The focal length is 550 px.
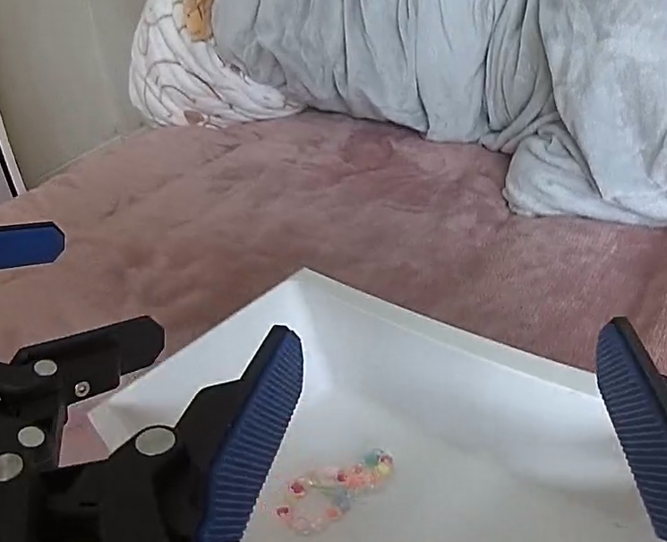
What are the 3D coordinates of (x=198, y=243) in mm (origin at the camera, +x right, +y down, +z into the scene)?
(-165, -30, 658)

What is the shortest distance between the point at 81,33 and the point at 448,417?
2627mm

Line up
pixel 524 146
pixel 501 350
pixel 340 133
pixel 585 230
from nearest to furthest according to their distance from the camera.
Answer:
1. pixel 501 350
2. pixel 585 230
3. pixel 524 146
4. pixel 340 133

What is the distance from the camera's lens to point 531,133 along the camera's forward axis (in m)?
0.603

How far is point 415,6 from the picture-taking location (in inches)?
27.10

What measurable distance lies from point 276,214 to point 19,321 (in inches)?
13.74

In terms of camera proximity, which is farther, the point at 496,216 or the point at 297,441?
the point at 496,216

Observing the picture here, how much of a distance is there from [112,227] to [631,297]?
62.6 cm

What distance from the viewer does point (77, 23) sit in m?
2.236

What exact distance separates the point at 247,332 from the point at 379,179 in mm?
412

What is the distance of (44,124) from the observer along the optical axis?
228.8 centimetres

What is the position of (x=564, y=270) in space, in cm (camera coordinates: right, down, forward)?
(20.4, 0.3, 46.0)

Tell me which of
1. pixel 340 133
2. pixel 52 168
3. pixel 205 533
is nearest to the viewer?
pixel 205 533

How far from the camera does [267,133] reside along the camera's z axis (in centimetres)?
90.2

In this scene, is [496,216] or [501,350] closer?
[501,350]

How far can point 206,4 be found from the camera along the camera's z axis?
0.835m

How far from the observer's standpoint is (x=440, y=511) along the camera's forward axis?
30.8 cm

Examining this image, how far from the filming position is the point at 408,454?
1.160 ft

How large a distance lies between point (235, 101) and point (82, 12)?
1.904m

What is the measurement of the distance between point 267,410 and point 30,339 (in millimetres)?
539

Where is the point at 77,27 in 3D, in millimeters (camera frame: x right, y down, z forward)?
(-1283, -1074, 2247)

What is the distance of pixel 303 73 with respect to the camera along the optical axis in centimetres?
81.6

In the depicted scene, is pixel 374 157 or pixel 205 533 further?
pixel 374 157
